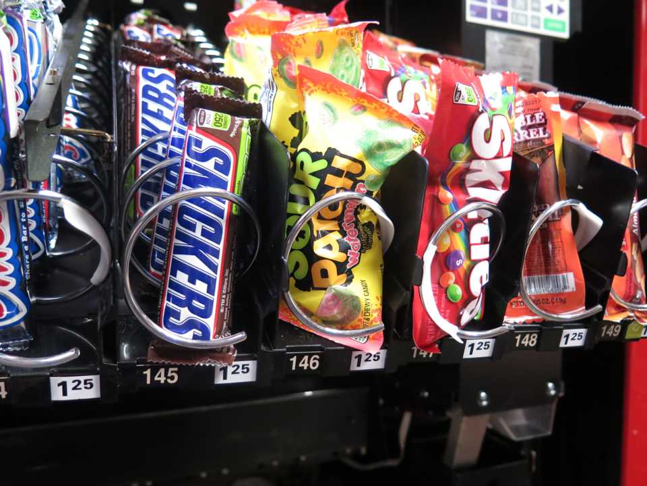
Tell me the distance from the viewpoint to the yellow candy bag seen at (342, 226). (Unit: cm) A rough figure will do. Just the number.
42
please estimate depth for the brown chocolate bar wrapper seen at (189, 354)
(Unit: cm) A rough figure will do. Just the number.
40
